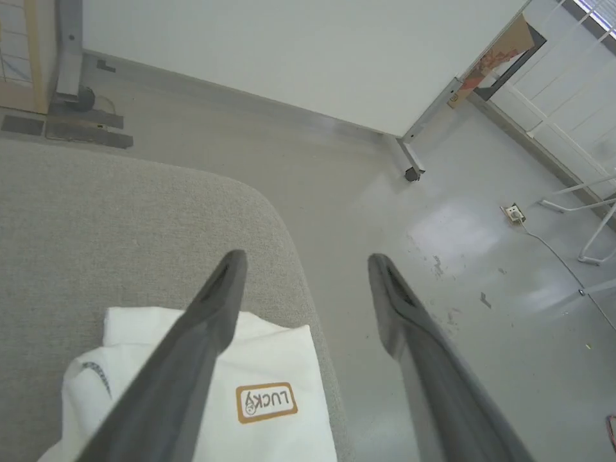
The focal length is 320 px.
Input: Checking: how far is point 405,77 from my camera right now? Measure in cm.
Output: approx. 109.6 centimeters
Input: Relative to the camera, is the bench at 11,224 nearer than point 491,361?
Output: yep
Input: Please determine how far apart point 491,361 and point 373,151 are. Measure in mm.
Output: approx. 916 millimeters
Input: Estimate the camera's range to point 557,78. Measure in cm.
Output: approx. 263.3 centimeters
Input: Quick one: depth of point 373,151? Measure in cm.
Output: approx. 141.7 centimeters
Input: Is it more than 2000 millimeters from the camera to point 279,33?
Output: nope
